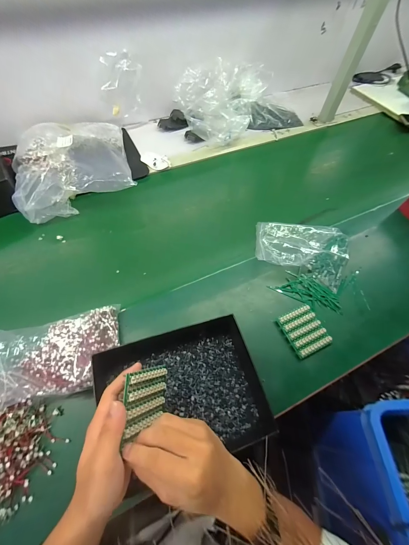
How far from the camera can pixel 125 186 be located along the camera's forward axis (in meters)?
0.60

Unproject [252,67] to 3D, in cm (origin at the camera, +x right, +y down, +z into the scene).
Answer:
(17.2, -72.9, 84.5)

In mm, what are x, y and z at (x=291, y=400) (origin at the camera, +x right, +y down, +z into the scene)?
(158, 231, 431)

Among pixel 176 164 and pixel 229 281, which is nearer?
pixel 229 281

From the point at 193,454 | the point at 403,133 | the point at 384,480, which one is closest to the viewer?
the point at 193,454

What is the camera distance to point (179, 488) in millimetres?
218

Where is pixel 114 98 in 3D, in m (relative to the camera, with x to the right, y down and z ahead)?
(-0.287, -0.555, 0.755)

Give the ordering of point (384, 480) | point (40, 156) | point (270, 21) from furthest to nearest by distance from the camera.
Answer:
point (270, 21), point (40, 156), point (384, 480)

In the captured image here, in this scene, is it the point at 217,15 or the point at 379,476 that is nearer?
the point at 379,476

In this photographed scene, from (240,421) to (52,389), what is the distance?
12.17 inches

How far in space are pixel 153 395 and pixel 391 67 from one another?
5.765 feet

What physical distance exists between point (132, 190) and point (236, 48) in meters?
0.68

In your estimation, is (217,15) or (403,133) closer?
(217,15)

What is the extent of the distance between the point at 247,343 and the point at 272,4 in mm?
1100

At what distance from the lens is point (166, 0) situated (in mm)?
664

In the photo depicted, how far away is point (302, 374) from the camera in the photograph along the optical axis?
44.8 centimetres

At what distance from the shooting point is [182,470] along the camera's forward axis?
8.51 inches

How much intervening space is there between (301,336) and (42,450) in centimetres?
48.2

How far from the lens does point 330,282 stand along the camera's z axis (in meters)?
0.54

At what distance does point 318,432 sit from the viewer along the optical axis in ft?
2.35

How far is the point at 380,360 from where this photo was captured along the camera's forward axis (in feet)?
2.50

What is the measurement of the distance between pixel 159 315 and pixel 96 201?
380 millimetres

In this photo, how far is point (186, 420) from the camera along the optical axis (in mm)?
258
